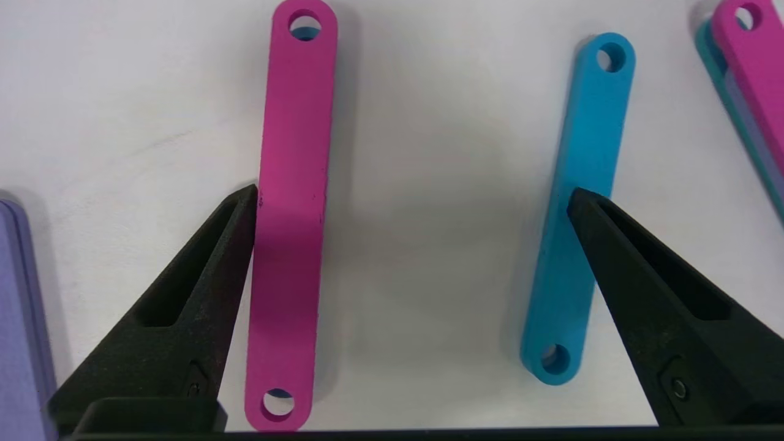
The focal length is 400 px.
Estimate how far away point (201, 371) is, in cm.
7.8
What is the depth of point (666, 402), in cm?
7.9
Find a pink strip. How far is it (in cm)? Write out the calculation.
Pixel: (291, 214)
Edge pixels: (256, 213), (325, 217)
Size in the image = √((325 - 256)² + (217 - 213)²) = 69 px
Actual size ≈ 2.0 cm
Distance = focal length × actual size / size in the image = 400 × 2.0 / 69 = 11.6 cm
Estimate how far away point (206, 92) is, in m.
0.126
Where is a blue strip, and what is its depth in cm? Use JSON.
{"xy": [560, 255], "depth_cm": 12.8}
